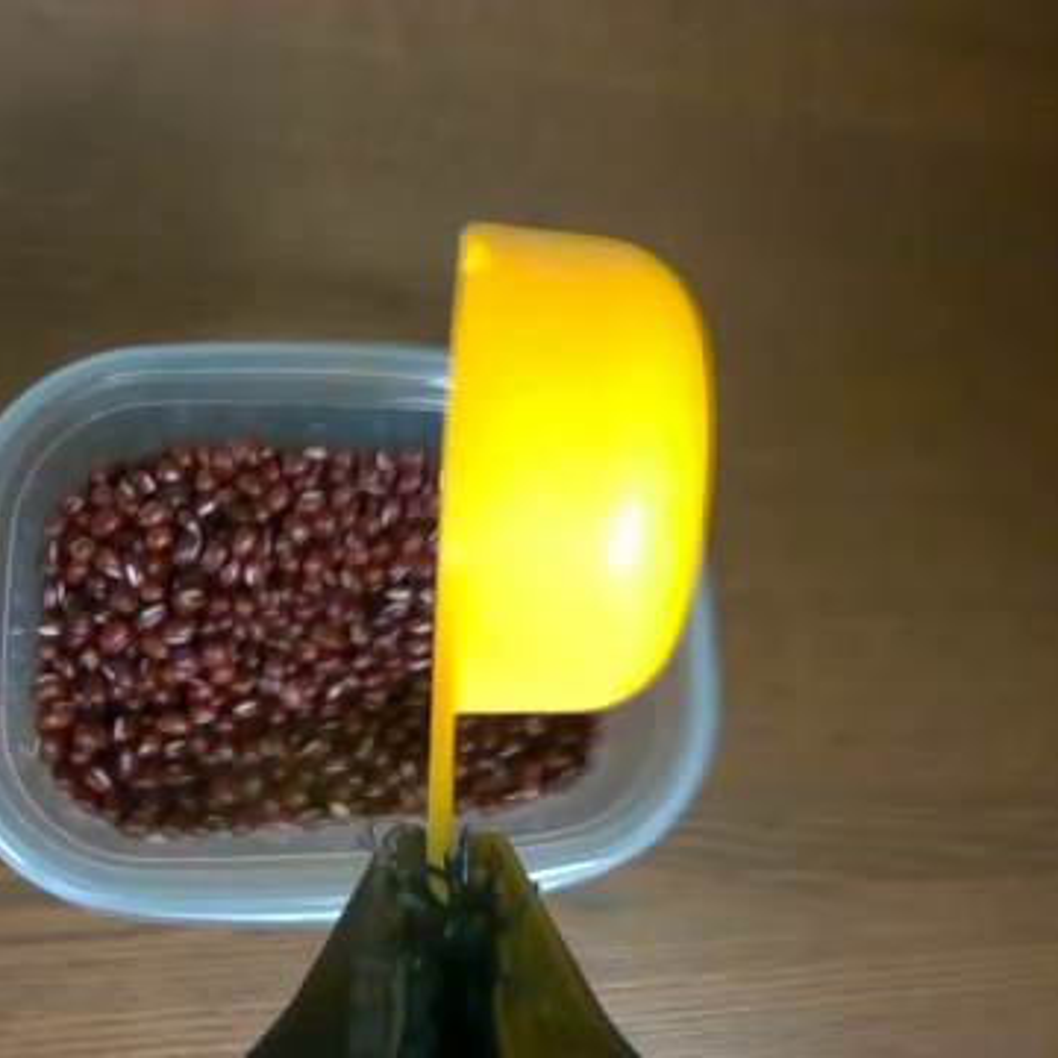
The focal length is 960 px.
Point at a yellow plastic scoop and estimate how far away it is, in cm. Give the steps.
Pixel: (574, 445)
Opposite edges: (443, 542), (698, 554)
Size in the image = √((698 − 443)² + (554 − 542)²) = 255 px
True size ≈ 3.0 cm
Depth = focal length × true size / size in the image = 960 × 3.0 / 255 = 11.3 cm
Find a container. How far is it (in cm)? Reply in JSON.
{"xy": [130, 401], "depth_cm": 20.5}
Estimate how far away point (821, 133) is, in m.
0.362
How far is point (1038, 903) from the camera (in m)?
0.303
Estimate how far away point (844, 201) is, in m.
0.356
